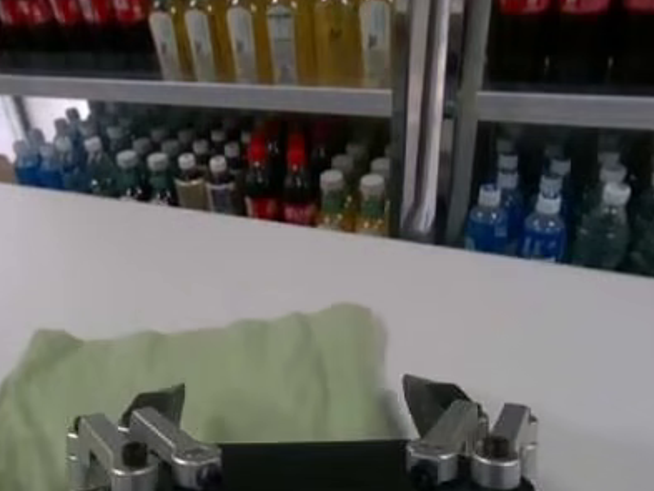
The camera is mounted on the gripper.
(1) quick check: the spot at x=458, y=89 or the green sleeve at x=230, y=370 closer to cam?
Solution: Pretty sure it's the green sleeve at x=230, y=370.
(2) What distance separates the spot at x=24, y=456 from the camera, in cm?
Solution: The camera is 20.0 cm from the spot at x=24, y=456.
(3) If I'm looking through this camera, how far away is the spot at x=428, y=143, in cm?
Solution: 72.6 cm from the camera.
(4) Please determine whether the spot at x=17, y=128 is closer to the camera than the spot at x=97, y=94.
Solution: No
